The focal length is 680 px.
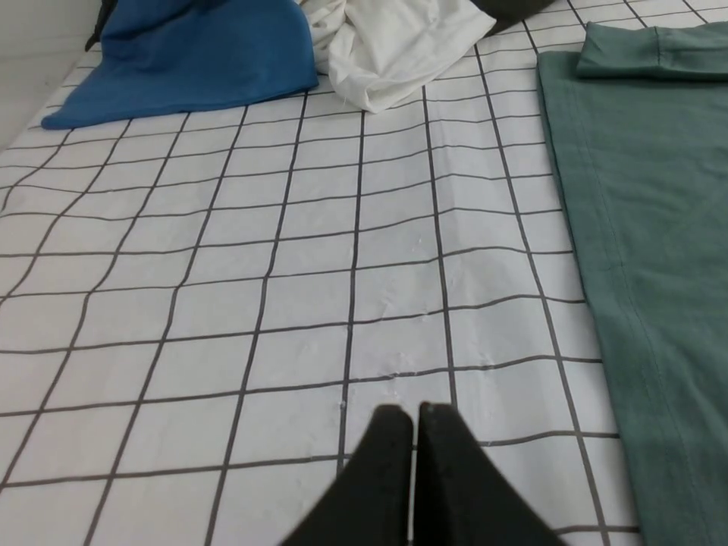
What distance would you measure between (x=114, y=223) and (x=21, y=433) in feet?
0.54

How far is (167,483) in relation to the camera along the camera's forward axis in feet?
0.91

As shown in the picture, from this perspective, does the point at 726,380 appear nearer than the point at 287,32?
Yes

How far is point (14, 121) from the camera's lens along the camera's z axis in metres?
0.61

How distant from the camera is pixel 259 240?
0.40m

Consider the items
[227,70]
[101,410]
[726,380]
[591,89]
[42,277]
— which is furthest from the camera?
[227,70]

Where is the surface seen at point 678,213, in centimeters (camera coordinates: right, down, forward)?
(17.0, -3.2, 36.3)

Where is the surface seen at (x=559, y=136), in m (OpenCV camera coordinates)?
(0.128, -0.090, 0.446)

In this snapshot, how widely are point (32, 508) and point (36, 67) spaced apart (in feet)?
1.86

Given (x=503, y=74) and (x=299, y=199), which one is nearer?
(x=299, y=199)

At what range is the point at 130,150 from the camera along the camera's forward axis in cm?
51.9

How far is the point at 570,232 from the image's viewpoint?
0.36 meters

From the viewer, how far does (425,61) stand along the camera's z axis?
534mm

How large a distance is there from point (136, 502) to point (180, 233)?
18.7cm

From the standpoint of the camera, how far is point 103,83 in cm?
61.5

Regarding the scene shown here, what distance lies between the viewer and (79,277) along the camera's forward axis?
39.9 cm

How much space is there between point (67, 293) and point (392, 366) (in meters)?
0.20

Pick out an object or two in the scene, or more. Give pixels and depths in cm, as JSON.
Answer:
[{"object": "desk", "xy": [214, 265], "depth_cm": 38.8}]
